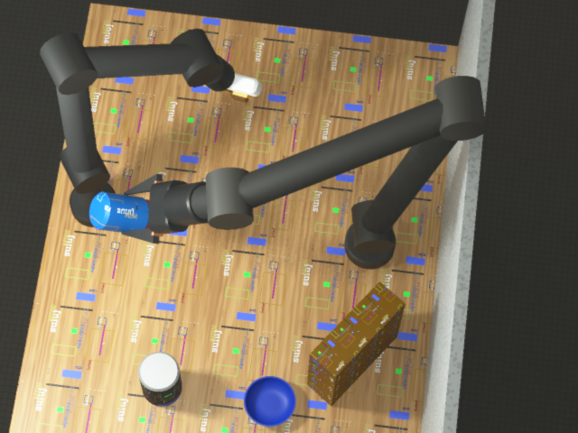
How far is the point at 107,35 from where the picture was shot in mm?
3402

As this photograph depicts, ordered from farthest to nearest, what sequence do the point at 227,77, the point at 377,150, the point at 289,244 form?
the point at 289,244, the point at 227,77, the point at 377,150

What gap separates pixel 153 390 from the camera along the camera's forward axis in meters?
3.024

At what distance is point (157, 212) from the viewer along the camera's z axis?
112.90 inches

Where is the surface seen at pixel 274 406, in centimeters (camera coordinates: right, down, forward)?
(-2.7, 34.9, 312.3)

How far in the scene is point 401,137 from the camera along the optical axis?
8.774ft

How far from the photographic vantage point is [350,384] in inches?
123.29

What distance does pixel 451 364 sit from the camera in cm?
260.9

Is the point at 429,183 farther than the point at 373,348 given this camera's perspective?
Yes

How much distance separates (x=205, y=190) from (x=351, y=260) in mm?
543

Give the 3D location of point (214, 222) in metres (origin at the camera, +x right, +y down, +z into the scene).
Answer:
(-0.119, 0.009, 2.726)

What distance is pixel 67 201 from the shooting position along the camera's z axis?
10.726ft

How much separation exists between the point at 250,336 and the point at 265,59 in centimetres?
57.6

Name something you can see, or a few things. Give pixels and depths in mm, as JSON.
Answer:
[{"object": "jar", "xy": [118, 212], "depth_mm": 2958}, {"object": "can", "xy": [160, 379], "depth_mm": 3028}]

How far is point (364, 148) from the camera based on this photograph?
2682 mm

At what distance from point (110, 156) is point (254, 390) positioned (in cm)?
55.0

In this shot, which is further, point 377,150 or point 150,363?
point 150,363

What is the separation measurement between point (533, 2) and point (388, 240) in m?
1.346
